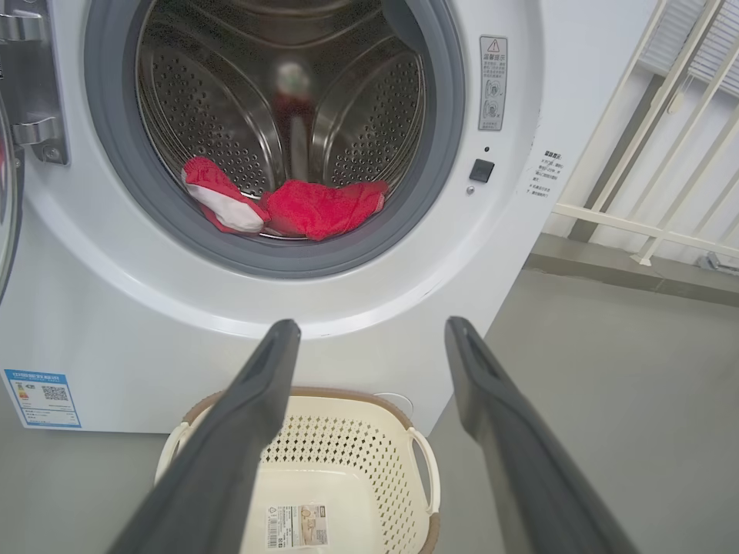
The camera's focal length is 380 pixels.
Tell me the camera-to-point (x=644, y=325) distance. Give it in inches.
52.7

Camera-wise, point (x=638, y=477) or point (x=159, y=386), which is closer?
point (x=159, y=386)

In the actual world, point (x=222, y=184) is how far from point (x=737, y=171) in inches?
74.4

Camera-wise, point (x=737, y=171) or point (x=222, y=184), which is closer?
point (x=222, y=184)

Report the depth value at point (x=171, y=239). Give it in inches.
16.1

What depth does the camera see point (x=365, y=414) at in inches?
21.0

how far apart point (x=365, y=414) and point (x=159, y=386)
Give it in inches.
11.1

